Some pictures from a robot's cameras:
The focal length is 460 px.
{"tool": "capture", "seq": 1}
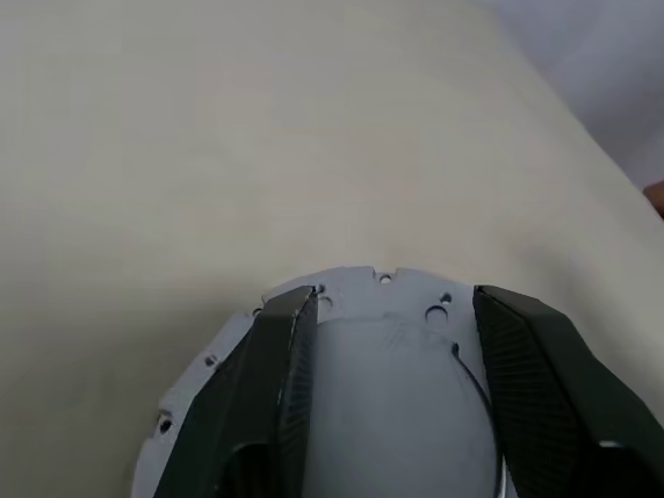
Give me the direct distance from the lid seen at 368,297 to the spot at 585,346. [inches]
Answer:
~1.9 inches
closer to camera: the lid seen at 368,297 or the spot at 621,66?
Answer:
The lid seen at 368,297
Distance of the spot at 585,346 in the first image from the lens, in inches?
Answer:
~2.7 inches
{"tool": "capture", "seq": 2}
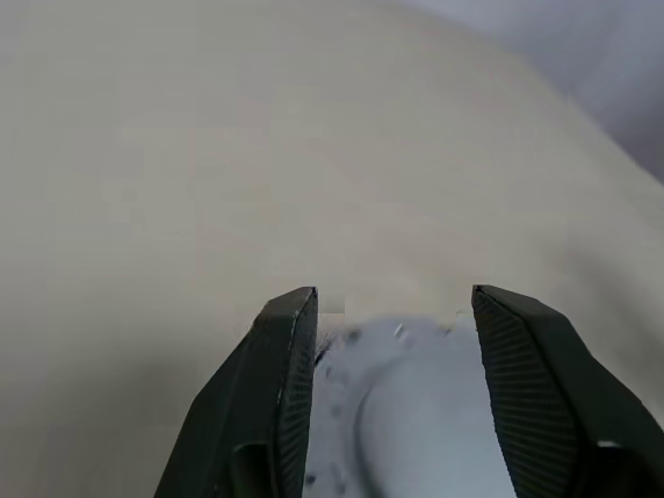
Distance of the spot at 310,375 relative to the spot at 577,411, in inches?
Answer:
~1.9 inches
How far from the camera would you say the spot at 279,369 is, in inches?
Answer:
~2.7 inches
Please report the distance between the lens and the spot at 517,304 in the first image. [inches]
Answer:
~3.2 inches
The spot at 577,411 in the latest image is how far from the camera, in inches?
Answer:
~2.3 inches
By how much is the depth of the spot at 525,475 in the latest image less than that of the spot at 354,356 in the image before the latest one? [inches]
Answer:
0.8 inches
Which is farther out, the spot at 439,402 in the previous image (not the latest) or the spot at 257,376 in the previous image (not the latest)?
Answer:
The spot at 439,402 in the previous image (not the latest)
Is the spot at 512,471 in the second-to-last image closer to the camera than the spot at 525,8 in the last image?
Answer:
Yes
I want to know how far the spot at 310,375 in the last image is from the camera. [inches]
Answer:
~3.4 inches
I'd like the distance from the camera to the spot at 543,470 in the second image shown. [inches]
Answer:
~2.6 inches
